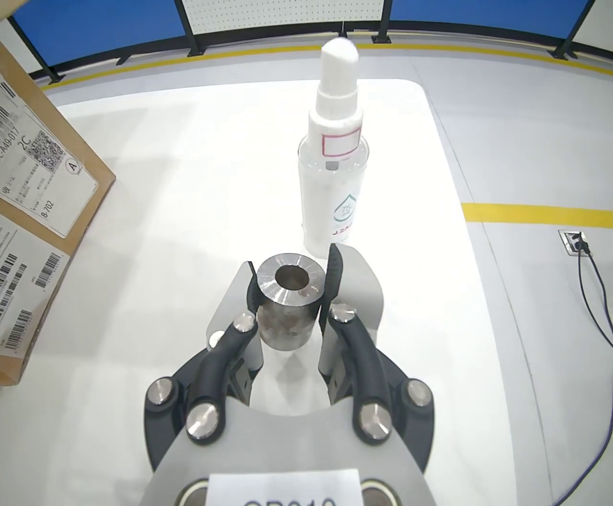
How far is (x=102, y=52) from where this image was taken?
70.94 inches

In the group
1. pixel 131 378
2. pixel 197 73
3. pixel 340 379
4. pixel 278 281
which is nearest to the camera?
pixel 340 379

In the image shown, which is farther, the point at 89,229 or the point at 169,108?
the point at 169,108

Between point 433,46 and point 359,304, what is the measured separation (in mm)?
2298

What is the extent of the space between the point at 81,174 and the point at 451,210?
0.354 m

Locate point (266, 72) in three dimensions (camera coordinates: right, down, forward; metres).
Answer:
(-0.237, -1.248, 1.541)

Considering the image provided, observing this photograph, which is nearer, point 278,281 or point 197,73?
point 278,281

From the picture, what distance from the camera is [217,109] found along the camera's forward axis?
0.306 meters

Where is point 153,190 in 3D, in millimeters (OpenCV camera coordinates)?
(-160, -68, 249)

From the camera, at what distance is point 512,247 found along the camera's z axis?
0.861 m

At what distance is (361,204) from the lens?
0.708ft

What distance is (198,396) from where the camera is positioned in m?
0.062

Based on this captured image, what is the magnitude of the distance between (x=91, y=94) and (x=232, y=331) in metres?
2.594

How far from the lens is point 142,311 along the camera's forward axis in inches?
7.40

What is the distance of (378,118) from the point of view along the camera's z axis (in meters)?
0.270

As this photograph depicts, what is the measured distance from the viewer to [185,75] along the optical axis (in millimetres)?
1647

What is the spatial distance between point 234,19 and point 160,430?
2.463 metres

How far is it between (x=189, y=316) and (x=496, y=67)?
88.81 inches

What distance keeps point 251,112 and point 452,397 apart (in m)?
0.355

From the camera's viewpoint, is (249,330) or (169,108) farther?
(169,108)

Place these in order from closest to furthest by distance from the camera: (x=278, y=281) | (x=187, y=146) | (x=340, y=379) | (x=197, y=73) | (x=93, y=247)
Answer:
(x=340, y=379) < (x=278, y=281) < (x=93, y=247) < (x=187, y=146) < (x=197, y=73)

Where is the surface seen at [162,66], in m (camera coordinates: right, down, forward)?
(-1.120, -1.515, 1.762)

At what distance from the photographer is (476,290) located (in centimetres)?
17.0
